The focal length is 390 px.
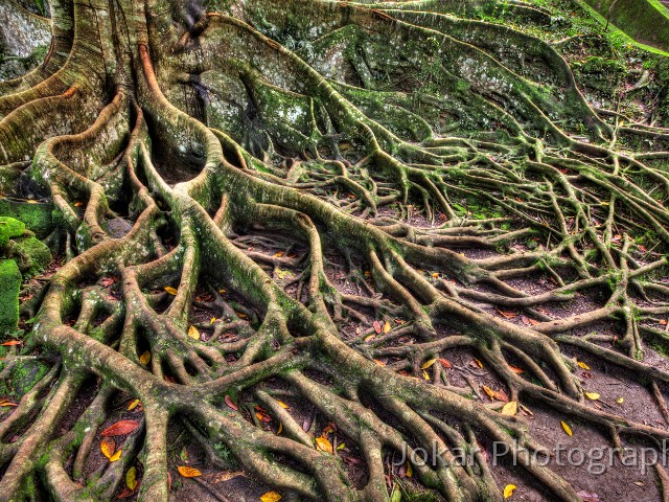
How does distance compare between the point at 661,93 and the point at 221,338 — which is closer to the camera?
the point at 221,338

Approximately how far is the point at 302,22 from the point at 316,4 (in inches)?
14.6

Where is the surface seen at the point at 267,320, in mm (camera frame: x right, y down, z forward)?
(-543, 562, 3182)

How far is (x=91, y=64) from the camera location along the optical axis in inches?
192

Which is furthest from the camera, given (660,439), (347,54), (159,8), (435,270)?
(347,54)

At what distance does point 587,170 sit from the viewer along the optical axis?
5906 millimetres

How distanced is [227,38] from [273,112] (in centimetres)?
125

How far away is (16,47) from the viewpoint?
5.96m

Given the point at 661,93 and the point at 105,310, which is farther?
the point at 661,93

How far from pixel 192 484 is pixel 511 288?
337 centimetres

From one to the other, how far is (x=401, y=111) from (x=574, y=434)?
5394mm

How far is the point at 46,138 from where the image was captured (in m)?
4.43

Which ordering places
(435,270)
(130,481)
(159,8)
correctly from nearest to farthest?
(130,481) → (435,270) → (159,8)

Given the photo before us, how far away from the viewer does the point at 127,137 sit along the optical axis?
16.7ft

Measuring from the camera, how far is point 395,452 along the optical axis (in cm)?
261

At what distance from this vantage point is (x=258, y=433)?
2487 millimetres

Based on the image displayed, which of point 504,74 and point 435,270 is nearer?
point 435,270

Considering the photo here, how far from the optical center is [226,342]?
10.6 feet

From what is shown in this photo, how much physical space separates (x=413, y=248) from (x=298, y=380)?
2.00m

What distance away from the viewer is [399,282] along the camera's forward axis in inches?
157

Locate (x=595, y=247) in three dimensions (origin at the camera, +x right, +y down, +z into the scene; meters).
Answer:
(3.20, -0.04, 4.72)

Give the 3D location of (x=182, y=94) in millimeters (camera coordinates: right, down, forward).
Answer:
(-2198, -2263, 5732)

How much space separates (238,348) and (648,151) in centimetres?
771
